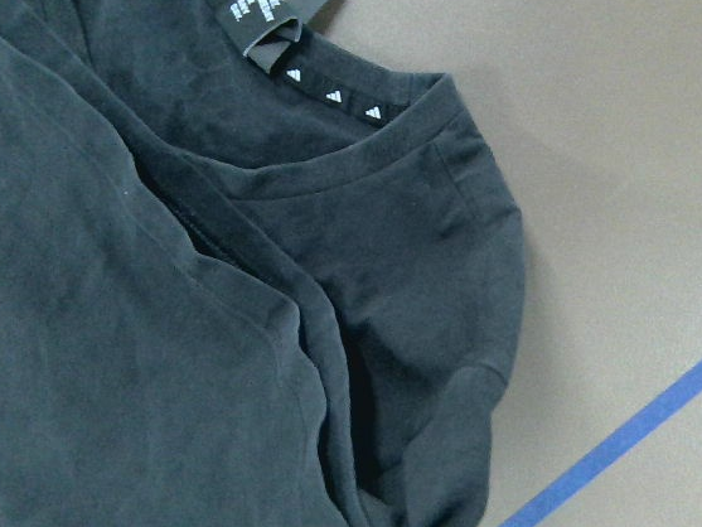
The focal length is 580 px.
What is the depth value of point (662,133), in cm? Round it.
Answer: 23 cm.
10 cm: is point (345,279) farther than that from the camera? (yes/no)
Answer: Yes.
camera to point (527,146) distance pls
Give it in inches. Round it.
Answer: 9 in.
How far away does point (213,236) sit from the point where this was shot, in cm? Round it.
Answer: 25 cm.
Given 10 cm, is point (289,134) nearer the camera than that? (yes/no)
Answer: No.
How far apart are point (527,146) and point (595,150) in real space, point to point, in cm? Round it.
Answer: 3 cm.
